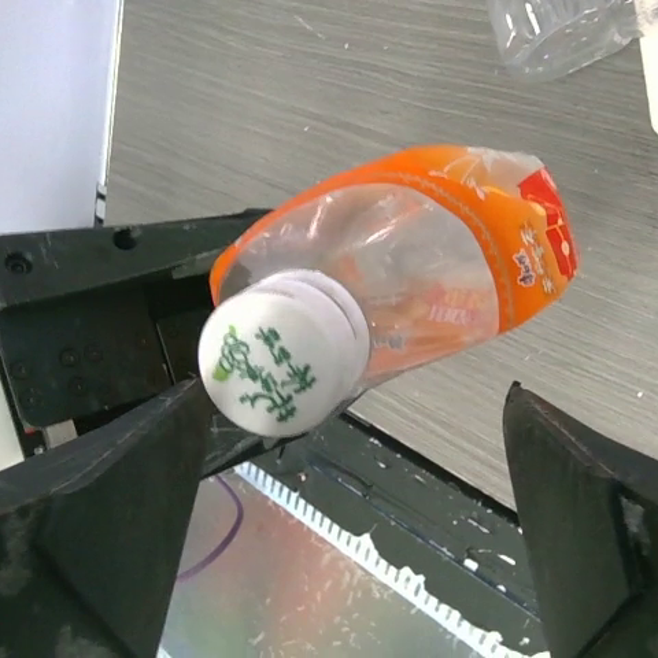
Scanning the photo from the right edge inward, does the white cap located at (283,350) show up later than the small bottle located at (411,257)?
Yes.
To make the white cap located at (283,350) bump the small bottle located at (411,257) by a sideways shove, should the shove go leftward or rightward, as the camera sees it?
Rightward.
